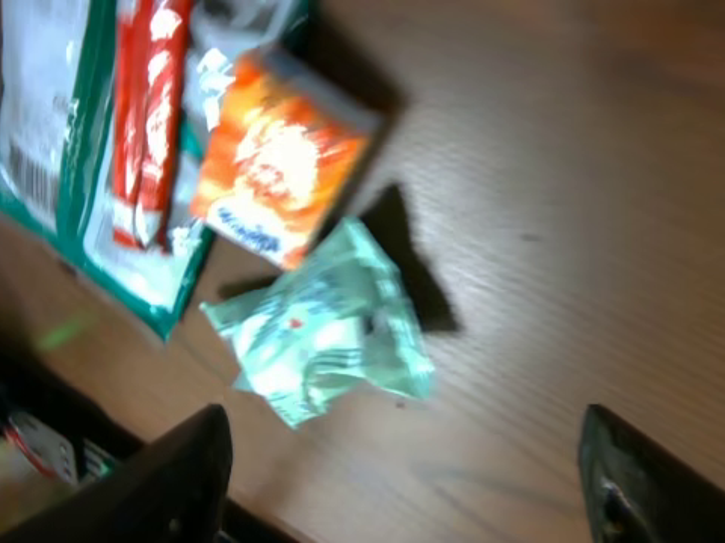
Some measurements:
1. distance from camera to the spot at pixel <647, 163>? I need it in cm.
15.3 centimetres
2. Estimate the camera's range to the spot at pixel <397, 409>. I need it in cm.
25.9 centimetres
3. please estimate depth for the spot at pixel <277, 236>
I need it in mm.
203 millimetres
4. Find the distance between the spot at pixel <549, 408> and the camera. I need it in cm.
21.5 centimetres
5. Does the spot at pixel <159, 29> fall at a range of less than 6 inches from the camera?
No
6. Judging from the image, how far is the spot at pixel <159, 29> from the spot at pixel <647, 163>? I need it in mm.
182 millimetres
